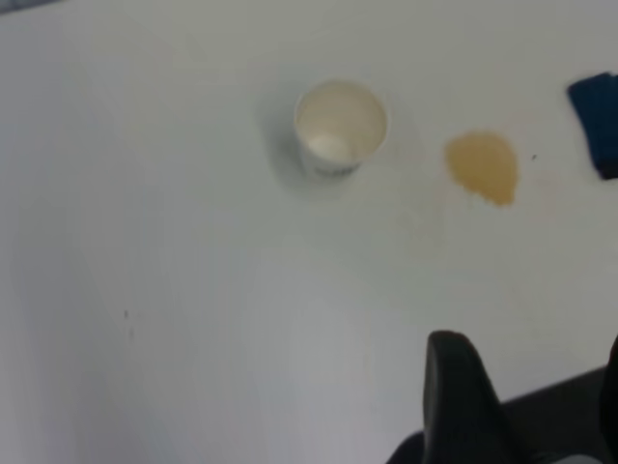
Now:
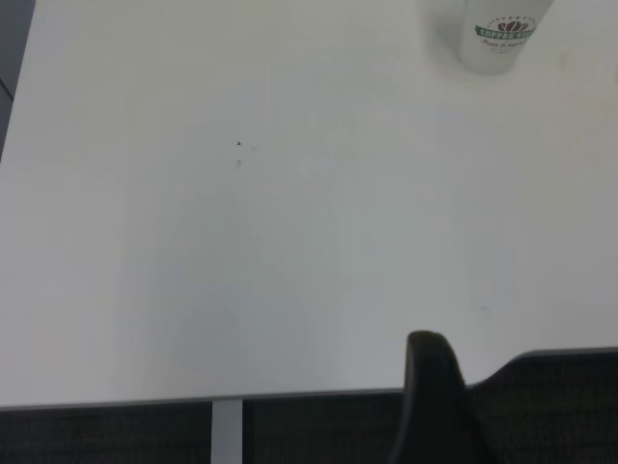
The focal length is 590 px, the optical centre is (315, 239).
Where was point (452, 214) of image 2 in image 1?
[326, 333]
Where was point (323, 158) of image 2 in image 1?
[203, 308]
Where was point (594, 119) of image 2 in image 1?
[425, 205]
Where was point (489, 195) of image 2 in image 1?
[353, 306]
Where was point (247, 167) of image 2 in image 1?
[134, 339]
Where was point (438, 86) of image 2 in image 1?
[288, 204]
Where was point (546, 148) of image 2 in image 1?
[391, 246]
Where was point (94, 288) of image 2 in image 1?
out of view
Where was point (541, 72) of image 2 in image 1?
[374, 167]
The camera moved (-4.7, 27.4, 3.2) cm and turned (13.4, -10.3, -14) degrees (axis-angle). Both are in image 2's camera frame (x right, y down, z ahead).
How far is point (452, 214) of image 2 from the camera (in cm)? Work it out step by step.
Same point in image 1: (326, 333)
Lens distortion: small
With the camera's turn undone = (326, 333) rotated by (-13.4, 10.3, 14) degrees = (394, 498)
Disparity in y = 498 - 214 = 284 px
Pixels from centre = 498 - 239 = 259 px
Depth = (focal length × move down - pixels from centre × move ahead) / disparity = (590 × 27.4 - 259 × 3.2) / 284 = (16166 - 828.8) / 284 = 15337.2 / 284 = 54.0 cm
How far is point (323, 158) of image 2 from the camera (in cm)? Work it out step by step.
Same point in image 1: (203, 308)
Lens distortion: small
With the camera's turn undone = (203, 308) rotated by (-13.4, 10.3, 14) degrees = (276, 433)
Disparity in y = 433 - 158 = 275 px
Pixels from centre = 433 - 239 = 194 px
Depth = (focal length × move down - pixels from centre × move ahead) / disparity = (590 × 27.4 - 194 × 3.2) / 275 = (16166 - 620.8) / 275 = 15545.2 / 275 = 56.5 cm
